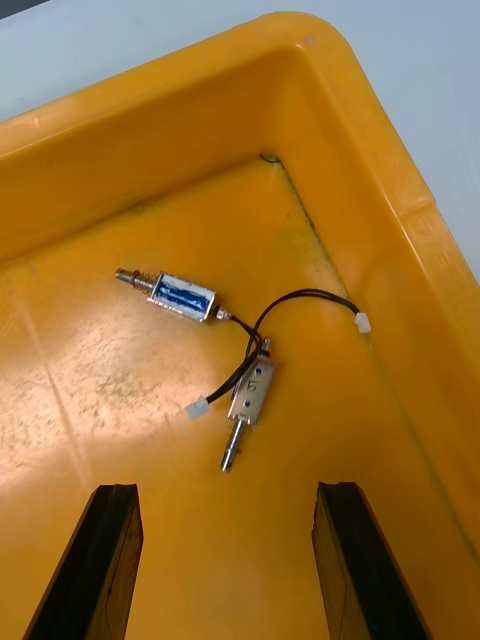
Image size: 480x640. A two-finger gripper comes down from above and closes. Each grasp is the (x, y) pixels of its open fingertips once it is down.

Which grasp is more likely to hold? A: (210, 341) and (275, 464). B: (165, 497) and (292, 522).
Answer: A

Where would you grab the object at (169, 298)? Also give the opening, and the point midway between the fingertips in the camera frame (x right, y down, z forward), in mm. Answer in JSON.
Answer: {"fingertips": [[182, 365], [306, 380]], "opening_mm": 59, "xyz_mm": [6, 30, 186]}

